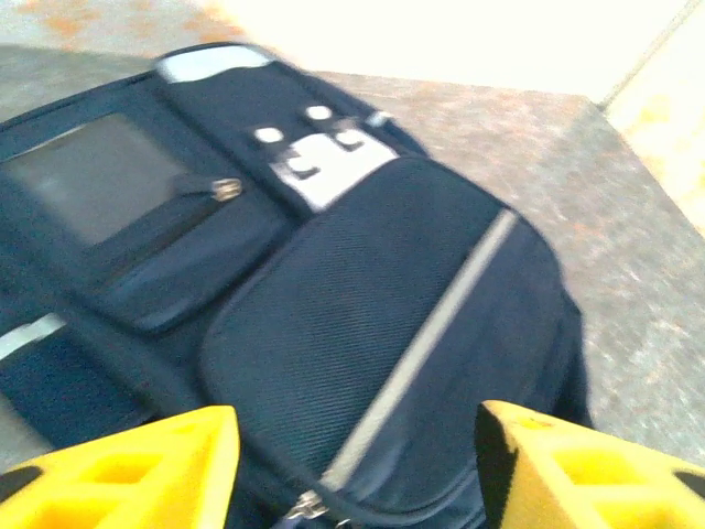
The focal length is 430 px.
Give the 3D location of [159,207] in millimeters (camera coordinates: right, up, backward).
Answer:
(-116, 36, -267)

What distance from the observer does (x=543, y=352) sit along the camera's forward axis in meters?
0.29

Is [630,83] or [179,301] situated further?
[630,83]

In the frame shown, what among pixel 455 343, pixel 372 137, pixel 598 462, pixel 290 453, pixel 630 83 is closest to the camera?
pixel 598 462

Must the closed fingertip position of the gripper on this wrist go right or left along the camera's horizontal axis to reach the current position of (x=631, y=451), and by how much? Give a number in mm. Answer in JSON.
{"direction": "right", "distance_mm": 43}

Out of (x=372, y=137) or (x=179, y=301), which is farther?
(x=372, y=137)

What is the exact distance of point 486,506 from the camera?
0.09 meters

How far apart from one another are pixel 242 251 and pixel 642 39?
0.71 meters

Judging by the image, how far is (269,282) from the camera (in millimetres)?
252

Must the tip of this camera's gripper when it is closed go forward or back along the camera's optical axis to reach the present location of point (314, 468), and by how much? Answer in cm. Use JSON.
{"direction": "forward", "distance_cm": 12.3}

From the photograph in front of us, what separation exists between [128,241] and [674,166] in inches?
29.68

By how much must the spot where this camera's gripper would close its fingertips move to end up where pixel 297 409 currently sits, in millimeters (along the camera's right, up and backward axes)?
(-27, -41, -133)

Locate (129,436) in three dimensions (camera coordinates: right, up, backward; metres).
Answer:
(-0.039, -0.030, -0.076)

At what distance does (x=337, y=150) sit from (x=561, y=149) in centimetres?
39.5

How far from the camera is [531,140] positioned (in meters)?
0.58

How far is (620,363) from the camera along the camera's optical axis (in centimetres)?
41.1

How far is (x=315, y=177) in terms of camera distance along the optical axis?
315 millimetres

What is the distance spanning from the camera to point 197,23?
0.46 m

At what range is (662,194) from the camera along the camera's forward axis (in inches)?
23.61

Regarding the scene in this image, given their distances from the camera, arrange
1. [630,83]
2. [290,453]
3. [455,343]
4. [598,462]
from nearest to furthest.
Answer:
[598,462] < [290,453] < [455,343] < [630,83]

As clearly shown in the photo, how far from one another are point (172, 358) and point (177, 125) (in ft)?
0.55

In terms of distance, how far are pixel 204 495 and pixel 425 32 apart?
581 mm

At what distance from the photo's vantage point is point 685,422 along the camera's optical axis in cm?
39.3

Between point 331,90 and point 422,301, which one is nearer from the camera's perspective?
point 422,301

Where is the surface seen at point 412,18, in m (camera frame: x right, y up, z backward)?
(0.079, 0.297, -0.517)

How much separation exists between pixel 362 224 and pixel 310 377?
0.361 ft

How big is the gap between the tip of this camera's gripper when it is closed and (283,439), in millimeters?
139
